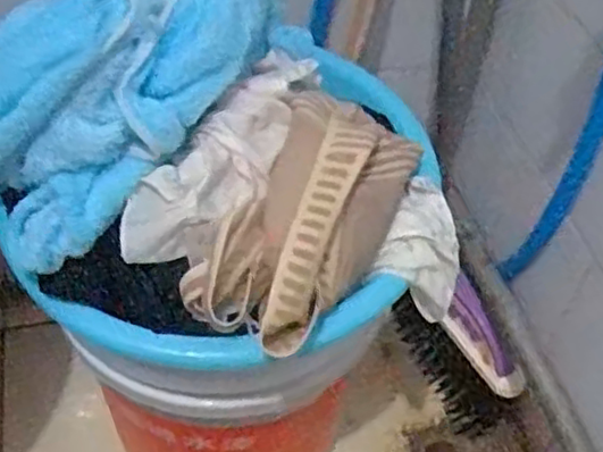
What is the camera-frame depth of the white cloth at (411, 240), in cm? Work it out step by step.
Opposite edges: (418, 175), (441, 323)
Real size parallel to the image plane ≈ 11.1 cm
Apparent size = sqrt((441 - 418)^2 + (323 - 175)^2) = 150 px
Focal length ≈ 760 px
Depth = focal length * real size / apparent size = 760 * 11.1 / 150 = 56.2 cm
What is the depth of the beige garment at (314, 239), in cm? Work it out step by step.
Opposite edges: (358, 105), (223, 332)
Real size parallel to the image plane ≈ 18.0 cm
Apparent size = sqrt((358 - 223)^2 + (332 - 105)^2) = 264 px
Depth = focal length * real size / apparent size = 760 * 18.0 / 264 = 51.8 cm
